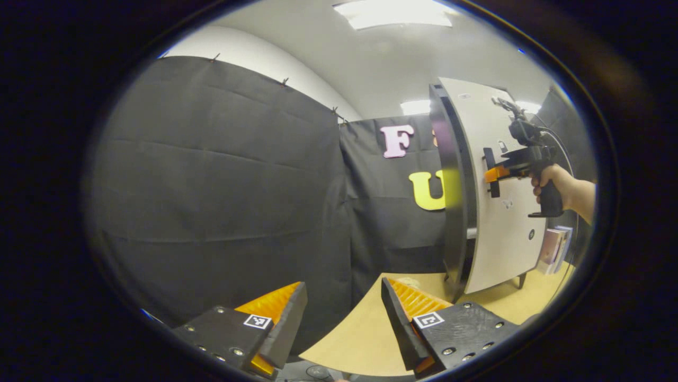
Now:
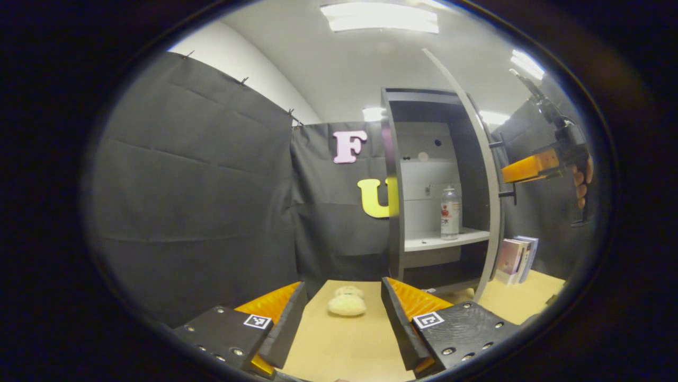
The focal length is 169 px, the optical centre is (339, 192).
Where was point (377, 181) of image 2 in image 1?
[428, 174]
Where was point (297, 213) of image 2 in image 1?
[352, 207]
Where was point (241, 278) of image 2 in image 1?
[297, 273]
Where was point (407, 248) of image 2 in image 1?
[467, 239]
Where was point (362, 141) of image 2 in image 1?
[409, 135]
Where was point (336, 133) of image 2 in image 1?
[383, 129]
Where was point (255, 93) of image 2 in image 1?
[298, 93]
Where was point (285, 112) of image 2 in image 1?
[330, 110]
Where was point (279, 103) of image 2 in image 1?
[323, 102]
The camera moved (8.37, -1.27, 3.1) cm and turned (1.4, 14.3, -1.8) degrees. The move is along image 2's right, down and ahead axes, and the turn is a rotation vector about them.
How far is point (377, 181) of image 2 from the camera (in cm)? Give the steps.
Same point in image 1: (428, 174)
Lens distortion: too large to triangulate
Depth by eye ≈ 122.8 cm
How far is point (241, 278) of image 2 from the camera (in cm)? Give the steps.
Same point in image 1: (297, 273)
Lens distortion: too large to triangulate
Depth by eye ≈ 66.0 cm
